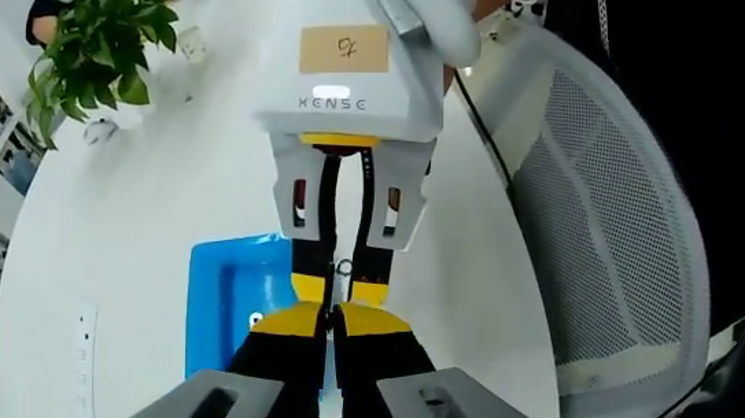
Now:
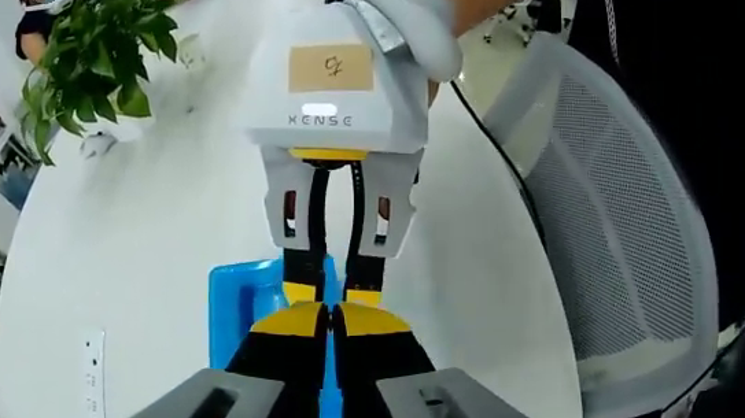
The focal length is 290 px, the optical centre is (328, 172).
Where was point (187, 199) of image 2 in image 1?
[180, 184]
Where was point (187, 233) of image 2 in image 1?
[178, 216]
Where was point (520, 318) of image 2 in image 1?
[498, 315]
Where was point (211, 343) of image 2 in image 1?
[189, 319]
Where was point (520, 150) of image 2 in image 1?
[508, 143]
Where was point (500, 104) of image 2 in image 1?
[489, 97]
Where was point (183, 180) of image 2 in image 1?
[177, 165]
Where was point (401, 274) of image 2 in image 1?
hidden
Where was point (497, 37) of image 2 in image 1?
[504, 35]
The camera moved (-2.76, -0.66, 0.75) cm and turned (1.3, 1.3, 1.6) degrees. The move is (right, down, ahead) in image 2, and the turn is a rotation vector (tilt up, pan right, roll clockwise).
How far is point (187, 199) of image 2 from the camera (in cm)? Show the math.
In image 1: (180, 184)
Lens distortion: too large to triangulate
Depth by eye: about 38.6 cm
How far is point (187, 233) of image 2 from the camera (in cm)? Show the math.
In image 1: (178, 216)
Lens distortion: too large to triangulate
Depth by eye: about 35.0 cm
